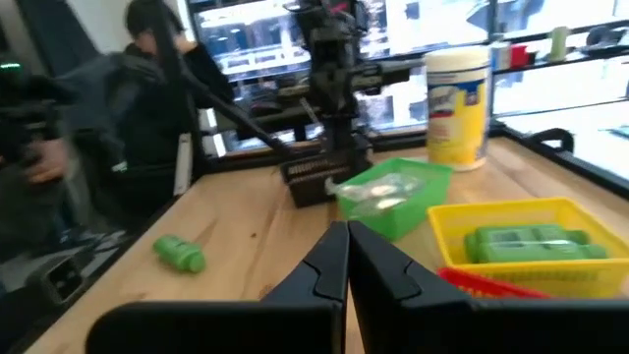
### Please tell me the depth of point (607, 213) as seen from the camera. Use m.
I'd estimate 0.413 m.

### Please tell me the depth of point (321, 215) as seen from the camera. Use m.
I'd estimate 0.527 m.

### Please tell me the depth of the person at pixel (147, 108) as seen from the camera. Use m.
I'd estimate 0.907 m.

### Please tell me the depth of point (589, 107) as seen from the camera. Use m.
I'd estimate 3.415 m.

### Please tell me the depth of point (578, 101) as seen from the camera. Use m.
I'd estimate 3.451 m.

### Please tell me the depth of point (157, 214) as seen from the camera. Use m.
I'd estimate 0.627 m.

